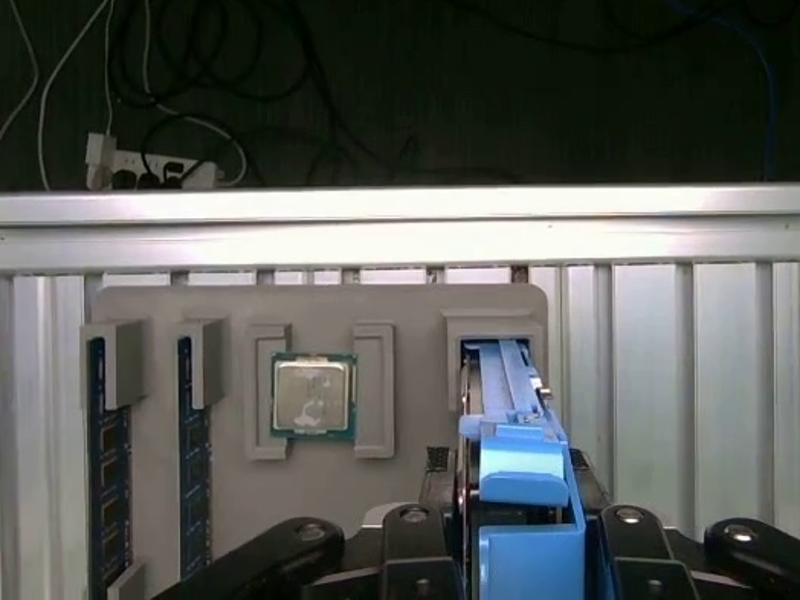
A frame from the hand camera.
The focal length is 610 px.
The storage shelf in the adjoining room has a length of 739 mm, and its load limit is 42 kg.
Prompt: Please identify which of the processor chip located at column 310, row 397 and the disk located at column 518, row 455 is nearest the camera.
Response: the disk

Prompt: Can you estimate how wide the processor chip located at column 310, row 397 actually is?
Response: 36mm

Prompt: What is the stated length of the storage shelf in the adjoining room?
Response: 739 mm

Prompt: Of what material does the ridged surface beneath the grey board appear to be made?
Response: Metal, possibly aluminium

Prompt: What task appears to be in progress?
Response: Inserting or removing a blue-framed component

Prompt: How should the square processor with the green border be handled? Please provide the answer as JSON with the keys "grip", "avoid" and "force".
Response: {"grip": "hold by opposite edges", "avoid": "touching the contacts on the underside", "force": "gentle"}

